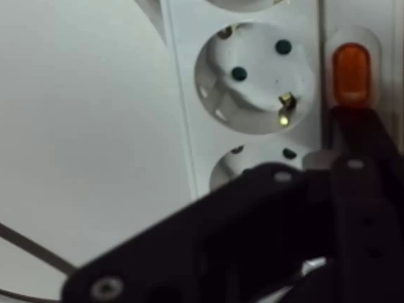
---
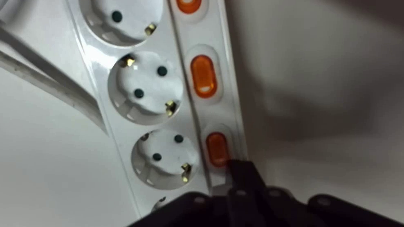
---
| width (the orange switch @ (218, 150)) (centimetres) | 1.2 |
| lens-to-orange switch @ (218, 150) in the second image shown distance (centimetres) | 17.0 |
